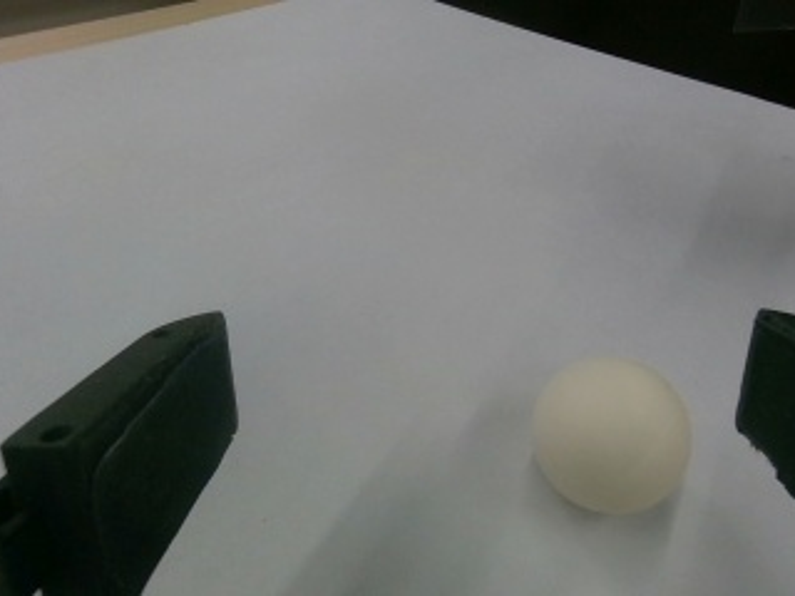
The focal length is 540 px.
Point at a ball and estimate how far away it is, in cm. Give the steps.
Location: (612, 435)
Endpoints: (532, 437), (689, 437)
Size in pixels = 689 - 532 = 157 px
Physical size ≈ 4.0 cm
Distance from the camera = focal length * physical size / size in pixels = 540 * 4.0 / 157 = 13.8 cm
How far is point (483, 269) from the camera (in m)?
0.220
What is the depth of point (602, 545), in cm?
14.4
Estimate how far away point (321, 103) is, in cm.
31.1
